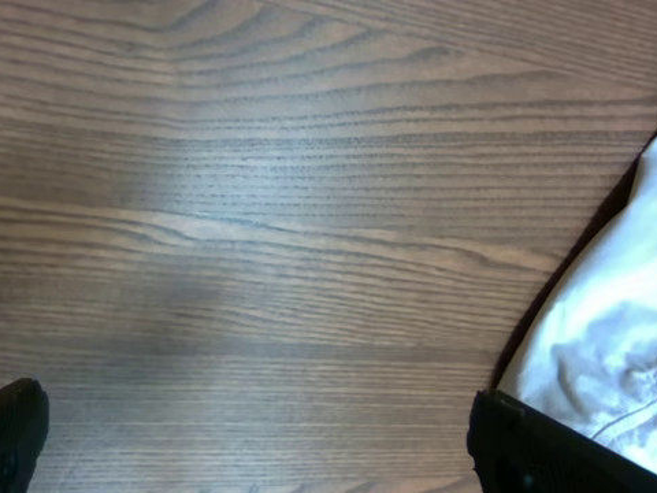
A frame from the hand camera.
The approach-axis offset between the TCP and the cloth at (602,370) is 16.7 centimeters.
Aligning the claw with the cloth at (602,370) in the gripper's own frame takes 23.8 centimeters to the right and 13.9 centimeters down.
